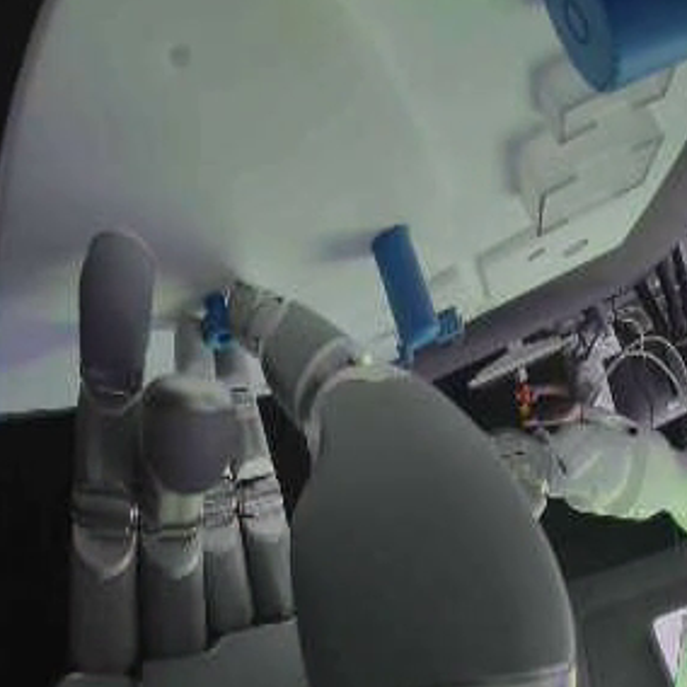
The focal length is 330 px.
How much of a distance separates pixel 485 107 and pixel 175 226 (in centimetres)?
10.6

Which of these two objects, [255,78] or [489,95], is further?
[489,95]

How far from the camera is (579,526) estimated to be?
2.01 m

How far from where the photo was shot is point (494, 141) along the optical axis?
11.7 cm

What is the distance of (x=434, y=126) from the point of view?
0.10m

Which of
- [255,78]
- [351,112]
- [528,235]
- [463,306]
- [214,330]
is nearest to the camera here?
[255,78]

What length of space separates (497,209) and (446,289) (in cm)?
8.0

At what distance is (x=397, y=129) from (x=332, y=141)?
0.02 meters

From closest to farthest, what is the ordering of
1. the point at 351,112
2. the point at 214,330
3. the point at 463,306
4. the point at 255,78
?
the point at 255,78
the point at 351,112
the point at 214,330
the point at 463,306

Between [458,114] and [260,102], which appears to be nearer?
[260,102]

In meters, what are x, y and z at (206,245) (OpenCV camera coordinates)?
(-0.045, -0.028, 0.103)

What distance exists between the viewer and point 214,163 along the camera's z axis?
0.257 feet

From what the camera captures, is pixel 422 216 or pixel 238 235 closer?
pixel 238 235

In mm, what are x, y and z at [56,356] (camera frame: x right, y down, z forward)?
(-122, -2, 105)

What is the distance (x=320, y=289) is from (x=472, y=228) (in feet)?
0.29

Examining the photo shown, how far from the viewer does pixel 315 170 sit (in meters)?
0.10

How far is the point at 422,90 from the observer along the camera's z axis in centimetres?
8.8

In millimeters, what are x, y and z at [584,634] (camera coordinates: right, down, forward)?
(1677, 1420, 1455)

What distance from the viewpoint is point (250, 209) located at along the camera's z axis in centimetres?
10.0

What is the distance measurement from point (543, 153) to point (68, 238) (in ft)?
0.55

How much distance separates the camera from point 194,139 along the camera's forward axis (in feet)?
0.23

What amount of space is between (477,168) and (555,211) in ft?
0.15

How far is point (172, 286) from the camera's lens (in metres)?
0.11
